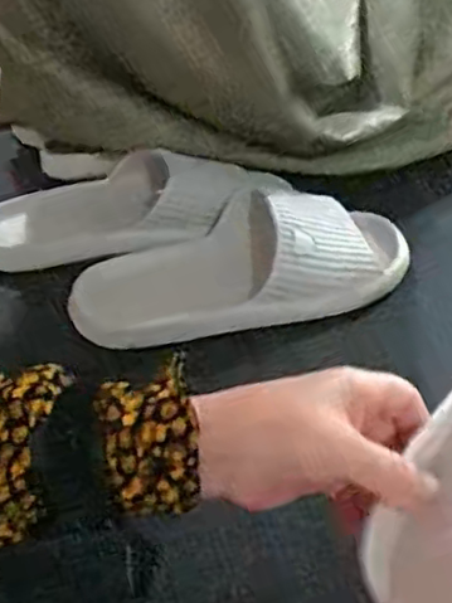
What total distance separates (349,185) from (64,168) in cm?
28.1

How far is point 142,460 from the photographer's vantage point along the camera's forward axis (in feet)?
1.274

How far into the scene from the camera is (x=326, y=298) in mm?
622

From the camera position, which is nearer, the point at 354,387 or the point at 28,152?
the point at 354,387

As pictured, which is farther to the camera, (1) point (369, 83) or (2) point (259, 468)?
(1) point (369, 83)

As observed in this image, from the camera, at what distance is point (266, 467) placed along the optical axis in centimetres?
39.5

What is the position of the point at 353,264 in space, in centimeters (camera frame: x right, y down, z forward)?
(9.9, -2.9, 64.1)

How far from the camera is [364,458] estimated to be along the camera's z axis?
0.388 m

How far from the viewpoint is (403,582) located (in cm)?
39.7

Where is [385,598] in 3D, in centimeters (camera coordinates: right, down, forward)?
(7.5, 14.0, 39.8)

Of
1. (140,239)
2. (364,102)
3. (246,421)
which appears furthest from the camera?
(364,102)

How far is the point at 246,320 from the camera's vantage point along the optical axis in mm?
606

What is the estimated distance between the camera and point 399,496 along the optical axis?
396 mm

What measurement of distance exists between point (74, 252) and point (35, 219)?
6.2 cm

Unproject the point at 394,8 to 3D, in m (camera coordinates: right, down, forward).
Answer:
(0.173, -0.301, 0.825)

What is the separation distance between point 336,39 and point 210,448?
510 millimetres

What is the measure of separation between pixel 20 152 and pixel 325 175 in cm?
32.1

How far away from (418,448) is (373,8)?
1.874ft

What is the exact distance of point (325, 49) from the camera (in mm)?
741

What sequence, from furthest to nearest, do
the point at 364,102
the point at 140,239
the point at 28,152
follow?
the point at 28,152
the point at 364,102
the point at 140,239

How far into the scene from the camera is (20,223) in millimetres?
700

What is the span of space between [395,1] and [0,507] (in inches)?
25.69

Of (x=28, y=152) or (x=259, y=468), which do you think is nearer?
(x=259, y=468)
